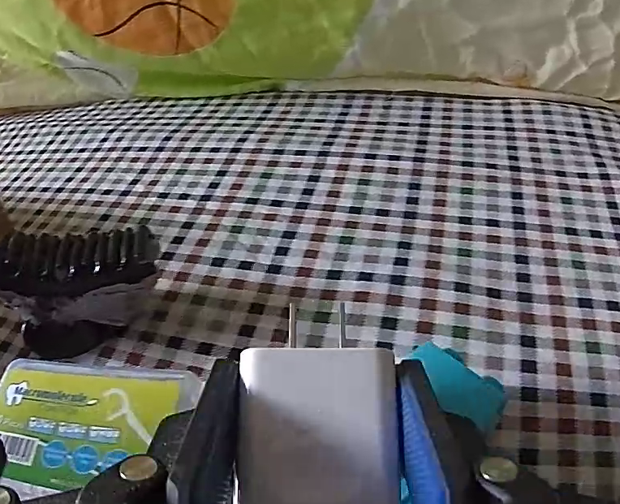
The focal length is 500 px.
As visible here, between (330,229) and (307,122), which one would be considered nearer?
(330,229)

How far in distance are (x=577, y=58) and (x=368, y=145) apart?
0.531ft

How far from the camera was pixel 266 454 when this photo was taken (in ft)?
0.331

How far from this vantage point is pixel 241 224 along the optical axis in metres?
0.248

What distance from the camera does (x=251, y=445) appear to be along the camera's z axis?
102 mm

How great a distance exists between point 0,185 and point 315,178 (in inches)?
9.19

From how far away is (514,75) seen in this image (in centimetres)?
30.9

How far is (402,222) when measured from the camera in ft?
0.780

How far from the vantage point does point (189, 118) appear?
0.353 m

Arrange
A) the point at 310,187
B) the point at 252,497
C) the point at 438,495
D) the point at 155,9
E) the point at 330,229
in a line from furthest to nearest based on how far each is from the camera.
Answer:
the point at 155,9 → the point at 310,187 → the point at 330,229 → the point at 252,497 → the point at 438,495

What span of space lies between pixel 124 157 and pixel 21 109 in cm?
18.8

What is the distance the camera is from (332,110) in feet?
1.105

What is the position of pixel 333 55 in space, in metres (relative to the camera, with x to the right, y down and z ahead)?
(0.016, -0.132, 0.317)

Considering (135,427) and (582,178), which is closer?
(135,427)

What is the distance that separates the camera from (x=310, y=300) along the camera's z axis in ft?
0.670

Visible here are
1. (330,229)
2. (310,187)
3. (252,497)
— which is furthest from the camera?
(310,187)

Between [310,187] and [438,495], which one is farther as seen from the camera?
[310,187]

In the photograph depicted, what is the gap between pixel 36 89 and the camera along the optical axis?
382mm

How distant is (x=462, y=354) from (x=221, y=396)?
0.105 m

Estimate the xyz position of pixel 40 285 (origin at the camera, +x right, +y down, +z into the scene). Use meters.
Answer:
(-0.103, 0.013, 0.171)

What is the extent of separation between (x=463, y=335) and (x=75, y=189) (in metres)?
0.248

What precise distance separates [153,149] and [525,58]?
0.849 feet

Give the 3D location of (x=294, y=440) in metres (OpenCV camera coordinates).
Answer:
(-0.003, 0.040, 0.101)
